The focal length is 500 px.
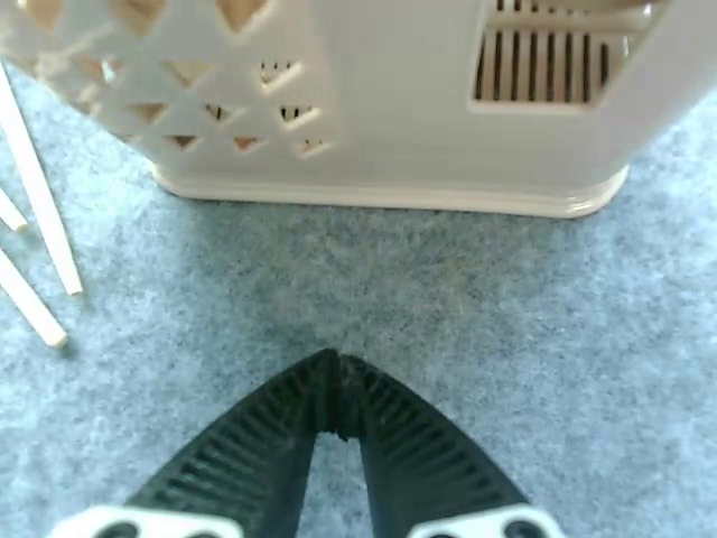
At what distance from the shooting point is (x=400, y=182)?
0.14 metres

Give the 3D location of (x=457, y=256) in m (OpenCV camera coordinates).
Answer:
(0.025, -0.004, 0.146)

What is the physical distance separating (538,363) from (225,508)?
91 mm

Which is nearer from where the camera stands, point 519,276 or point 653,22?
point 653,22

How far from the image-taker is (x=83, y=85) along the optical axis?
0.10m

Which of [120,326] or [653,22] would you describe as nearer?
[653,22]

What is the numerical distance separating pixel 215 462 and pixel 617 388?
4.10 inches

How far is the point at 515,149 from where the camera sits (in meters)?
0.11

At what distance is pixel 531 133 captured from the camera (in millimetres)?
102

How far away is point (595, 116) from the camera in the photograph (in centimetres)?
9.3

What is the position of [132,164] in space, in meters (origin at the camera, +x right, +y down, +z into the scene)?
(-0.076, -0.034, 0.161)

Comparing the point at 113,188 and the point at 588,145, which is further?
the point at 113,188

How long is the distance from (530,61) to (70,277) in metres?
0.15

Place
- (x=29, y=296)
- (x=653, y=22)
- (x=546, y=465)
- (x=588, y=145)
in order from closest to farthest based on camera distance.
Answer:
(x=653, y=22), (x=588, y=145), (x=546, y=465), (x=29, y=296)

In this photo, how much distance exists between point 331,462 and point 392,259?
0.06 m

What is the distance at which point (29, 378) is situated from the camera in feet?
0.49

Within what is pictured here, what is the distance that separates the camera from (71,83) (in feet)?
0.33

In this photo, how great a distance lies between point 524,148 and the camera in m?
0.11

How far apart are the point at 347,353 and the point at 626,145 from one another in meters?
0.09

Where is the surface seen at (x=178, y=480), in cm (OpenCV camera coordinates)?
(-3.2, 3.5, 8.4)

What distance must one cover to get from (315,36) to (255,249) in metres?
0.08

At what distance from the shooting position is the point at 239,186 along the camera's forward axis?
0.15 meters

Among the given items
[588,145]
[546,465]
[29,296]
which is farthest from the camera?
[29,296]
